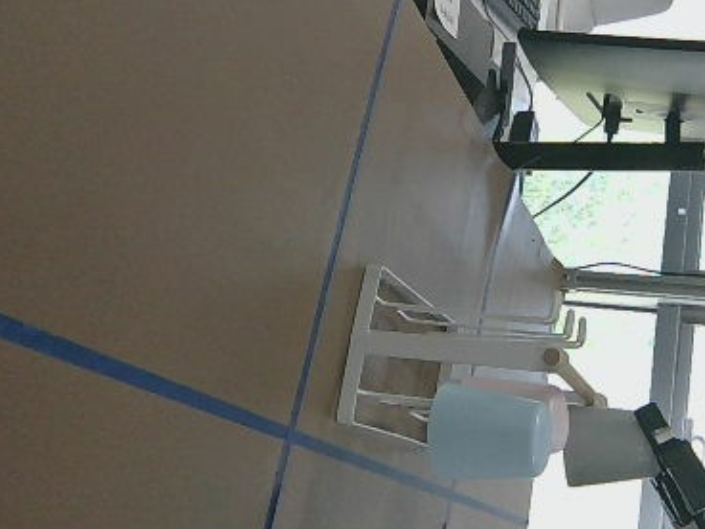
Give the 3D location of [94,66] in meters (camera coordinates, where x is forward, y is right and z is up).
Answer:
(0.450, -0.126, 0.098)

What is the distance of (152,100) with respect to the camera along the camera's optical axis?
491mm

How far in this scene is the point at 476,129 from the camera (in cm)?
98.5

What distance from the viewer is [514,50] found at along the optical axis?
124.5 centimetres

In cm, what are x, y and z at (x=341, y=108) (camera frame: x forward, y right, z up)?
(68.9, -0.8, 12.1)

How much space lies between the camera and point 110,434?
0.486m

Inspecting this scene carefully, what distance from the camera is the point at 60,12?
42.7cm

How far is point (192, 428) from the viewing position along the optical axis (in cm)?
55.0

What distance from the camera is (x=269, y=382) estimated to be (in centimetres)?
62.6

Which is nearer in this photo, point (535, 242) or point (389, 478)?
point (389, 478)

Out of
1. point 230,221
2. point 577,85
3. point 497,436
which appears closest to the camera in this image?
point 230,221

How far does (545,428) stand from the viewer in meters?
0.679

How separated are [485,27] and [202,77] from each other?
0.664 metres

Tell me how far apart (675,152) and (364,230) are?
60.8cm

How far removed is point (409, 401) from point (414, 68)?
0.301m

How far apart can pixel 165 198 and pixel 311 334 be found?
0.202 metres

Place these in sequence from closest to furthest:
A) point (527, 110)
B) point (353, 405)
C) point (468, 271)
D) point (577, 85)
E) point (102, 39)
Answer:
point (102, 39), point (353, 405), point (468, 271), point (577, 85), point (527, 110)

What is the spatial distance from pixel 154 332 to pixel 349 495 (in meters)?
0.313

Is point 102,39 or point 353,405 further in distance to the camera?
point 353,405

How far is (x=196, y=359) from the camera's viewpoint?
0.548 metres

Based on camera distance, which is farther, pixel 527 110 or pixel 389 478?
pixel 527 110

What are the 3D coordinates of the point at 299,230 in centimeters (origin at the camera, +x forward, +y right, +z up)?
(64.7, -3.7, 2.4)

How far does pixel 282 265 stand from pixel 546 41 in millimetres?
515
